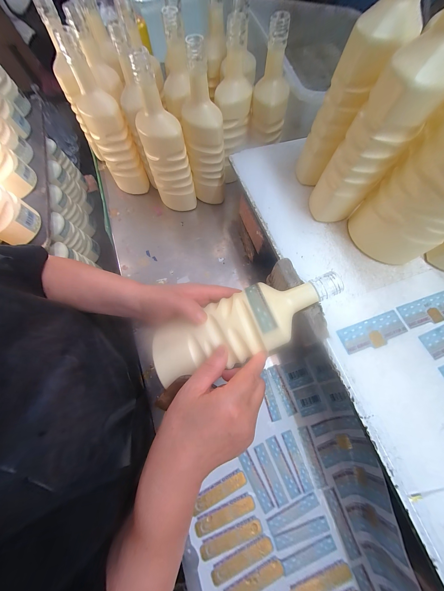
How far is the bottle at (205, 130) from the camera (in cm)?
39.5
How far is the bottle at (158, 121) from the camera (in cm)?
38.5
